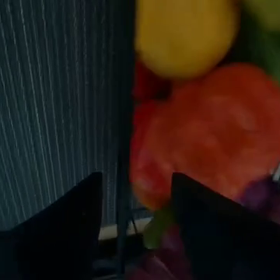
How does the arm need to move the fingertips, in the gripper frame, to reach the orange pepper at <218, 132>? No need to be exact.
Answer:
Right 4 cm, up 1 cm and forward 3 cm
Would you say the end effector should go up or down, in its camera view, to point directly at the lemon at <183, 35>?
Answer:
Up
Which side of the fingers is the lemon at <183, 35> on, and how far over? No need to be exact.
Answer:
Right 2 cm
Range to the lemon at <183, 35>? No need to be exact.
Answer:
13 cm
